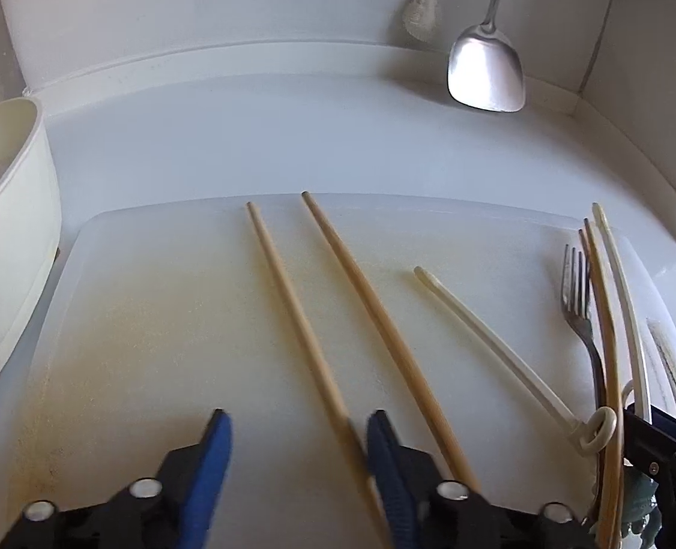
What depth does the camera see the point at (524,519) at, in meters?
~0.065 meters.

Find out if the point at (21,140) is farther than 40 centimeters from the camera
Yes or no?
No.

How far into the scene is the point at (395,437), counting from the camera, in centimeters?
~9.5 centimeters.

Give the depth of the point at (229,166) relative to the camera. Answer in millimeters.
~235 millimeters.

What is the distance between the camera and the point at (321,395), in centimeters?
~13.1 centimeters.

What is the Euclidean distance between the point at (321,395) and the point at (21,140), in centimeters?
~29.0 centimeters.

